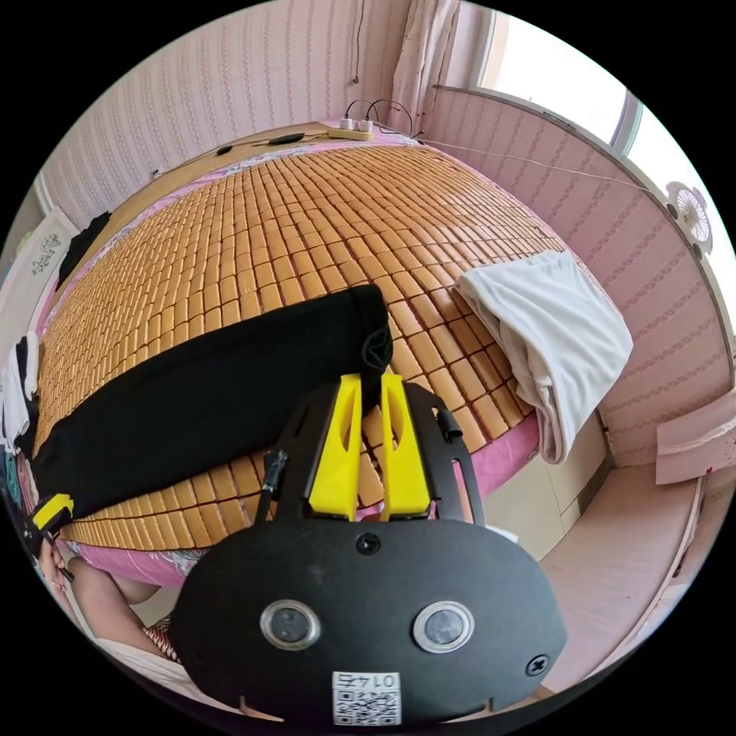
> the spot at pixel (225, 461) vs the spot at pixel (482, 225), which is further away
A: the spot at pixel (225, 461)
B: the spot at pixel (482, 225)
B: the spot at pixel (482, 225)
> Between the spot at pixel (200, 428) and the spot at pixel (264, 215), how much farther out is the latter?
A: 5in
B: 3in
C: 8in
A: 5in
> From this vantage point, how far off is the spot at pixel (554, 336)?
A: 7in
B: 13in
A: 7in
